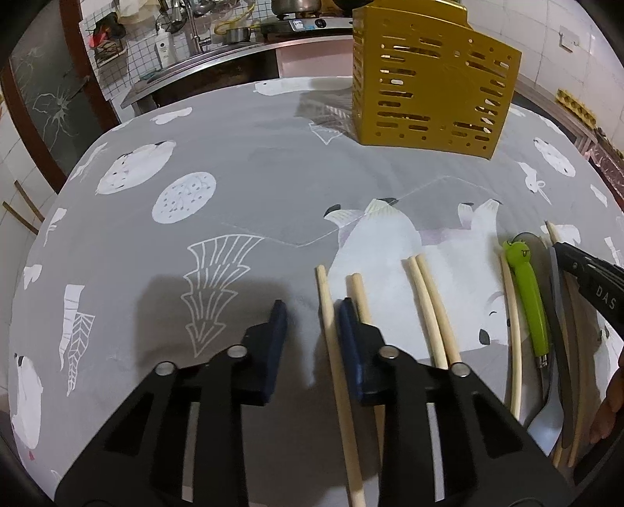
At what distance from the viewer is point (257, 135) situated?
22.1cm

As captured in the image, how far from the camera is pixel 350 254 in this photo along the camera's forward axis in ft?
0.467

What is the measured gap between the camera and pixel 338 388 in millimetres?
100

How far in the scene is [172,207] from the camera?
17.4cm

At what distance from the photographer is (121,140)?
27.2 centimetres

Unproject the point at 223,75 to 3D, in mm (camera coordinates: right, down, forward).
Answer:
(-356, -694, 737)

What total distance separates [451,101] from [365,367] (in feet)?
0.707

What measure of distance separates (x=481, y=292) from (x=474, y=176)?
11.8 cm

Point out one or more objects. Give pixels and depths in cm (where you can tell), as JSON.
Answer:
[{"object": "door", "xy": [34, 97]}, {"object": "sink", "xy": [203, 66], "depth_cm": 60.4}, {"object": "grey patterned tablecloth", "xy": [241, 187], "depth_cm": 18.0}, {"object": "blue-handled fork", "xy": [546, 413]}]

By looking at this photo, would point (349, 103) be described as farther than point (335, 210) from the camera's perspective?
Yes

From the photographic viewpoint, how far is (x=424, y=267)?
0.130 metres

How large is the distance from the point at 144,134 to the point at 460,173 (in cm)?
40.9

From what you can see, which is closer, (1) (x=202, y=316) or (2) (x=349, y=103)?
(1) (x=202, y=316)

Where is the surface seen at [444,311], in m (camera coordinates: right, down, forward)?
(0.072, 0.035, 0.114)

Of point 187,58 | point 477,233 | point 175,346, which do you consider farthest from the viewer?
point 187,58

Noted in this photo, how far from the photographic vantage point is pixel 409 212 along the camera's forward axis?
6.21 inches

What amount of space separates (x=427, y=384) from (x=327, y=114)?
0.859 feet

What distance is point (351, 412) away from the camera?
93 millimetres
